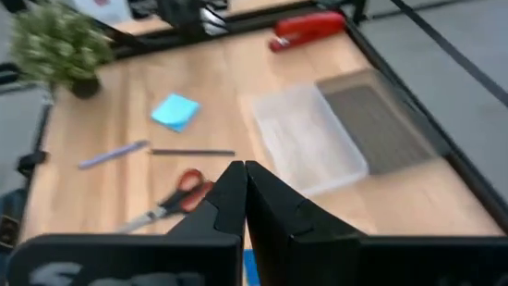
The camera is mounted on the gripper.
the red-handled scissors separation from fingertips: 41 centimetres
